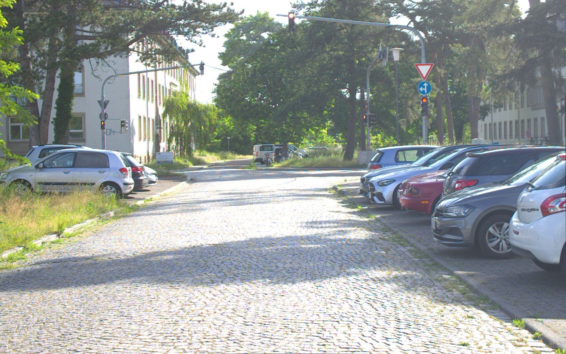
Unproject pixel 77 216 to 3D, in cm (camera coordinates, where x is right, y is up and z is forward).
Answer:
(-404, -84, 2005)

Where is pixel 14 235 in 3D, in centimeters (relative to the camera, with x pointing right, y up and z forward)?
(-414, -96, 1569)

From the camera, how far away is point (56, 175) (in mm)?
28115

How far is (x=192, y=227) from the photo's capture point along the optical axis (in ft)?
61.3

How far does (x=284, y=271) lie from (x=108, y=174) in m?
16.8

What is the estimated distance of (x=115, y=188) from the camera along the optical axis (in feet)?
92.8

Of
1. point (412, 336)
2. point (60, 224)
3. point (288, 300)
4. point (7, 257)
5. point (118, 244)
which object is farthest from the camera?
point (60, 224)

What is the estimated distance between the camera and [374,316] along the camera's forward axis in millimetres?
8888

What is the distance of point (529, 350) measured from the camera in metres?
7.94

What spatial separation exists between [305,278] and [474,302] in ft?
6.68

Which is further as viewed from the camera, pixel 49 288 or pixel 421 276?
pixel 421 276

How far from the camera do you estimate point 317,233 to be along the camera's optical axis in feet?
57.4

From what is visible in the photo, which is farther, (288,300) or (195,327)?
(288,300)

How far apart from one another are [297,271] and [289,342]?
439 centimetres

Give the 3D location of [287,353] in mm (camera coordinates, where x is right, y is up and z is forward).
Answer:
(47, -1314, 7435)

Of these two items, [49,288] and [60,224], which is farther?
[60,224]

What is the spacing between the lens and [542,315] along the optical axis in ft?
30.4

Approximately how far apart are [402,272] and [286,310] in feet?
11.5

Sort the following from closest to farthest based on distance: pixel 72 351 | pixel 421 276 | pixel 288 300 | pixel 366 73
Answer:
pixel 72 351 < pixel 288 300 < pixel 421 276 < pixel 366 73

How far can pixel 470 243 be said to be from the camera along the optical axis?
1355cm

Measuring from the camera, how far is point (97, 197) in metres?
25.1

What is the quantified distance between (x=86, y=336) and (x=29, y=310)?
1.67m

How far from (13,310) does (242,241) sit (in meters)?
6.80
